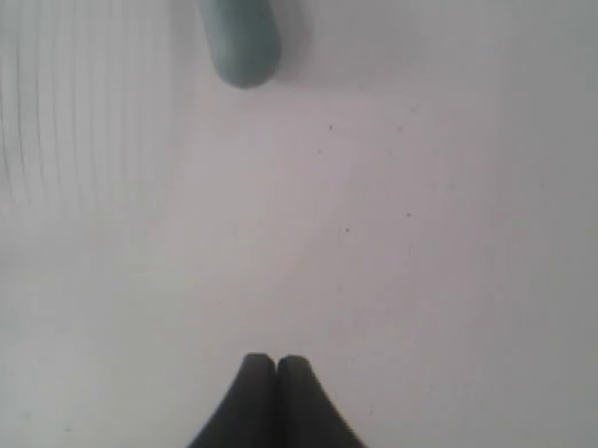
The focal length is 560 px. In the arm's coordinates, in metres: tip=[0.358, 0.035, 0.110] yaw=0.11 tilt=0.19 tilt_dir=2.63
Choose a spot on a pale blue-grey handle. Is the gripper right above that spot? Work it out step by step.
Pale blue-grey handle: pixel (243, 34)
Spot straight below the gripper: (315, 274)
Offset right in the picture ≈ -0.026 m
Offset up in the picture ≈ 0.085 m
Picture right, in the arm's axes = (cos(yaw), sin(yaw)) = (cos(0.11), sin(0.11)) = (0.994, 0.110)
Picture up, in the arm's axes = (-sin(yaw), cos(yaw)) = (-0.110, 0.994)
Move = offset right · picture right + offset up · picture up = -0.026 · (0.994, 0.110) + 0.085 · (-0.110, 0.994) = (-0.035, 0.082) m
Goal = tip + move = (0.358, 0.035) + (-0.035, 0.082) = (0.323, 0.117) m
Length of the move = √((-0.035)² + 0.082²) = 0.089 m
Lined up (within 0.02 m)? 0.089 ≥ 0.02, so no
